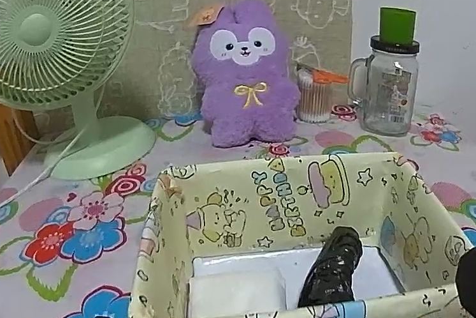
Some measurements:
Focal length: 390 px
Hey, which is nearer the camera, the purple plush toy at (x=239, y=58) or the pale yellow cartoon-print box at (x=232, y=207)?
pale yellow cartoon-print box
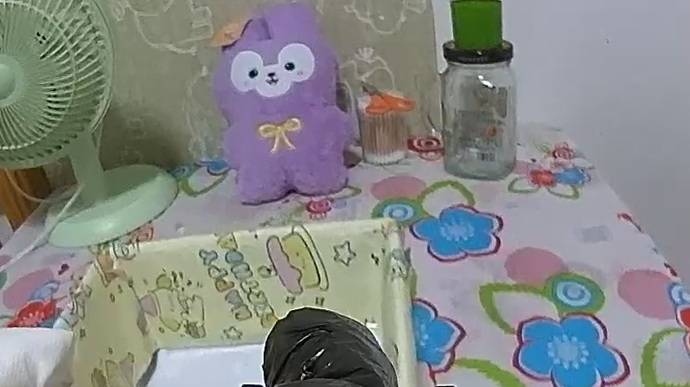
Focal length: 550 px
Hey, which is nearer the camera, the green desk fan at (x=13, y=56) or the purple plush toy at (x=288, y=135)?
green desk fan
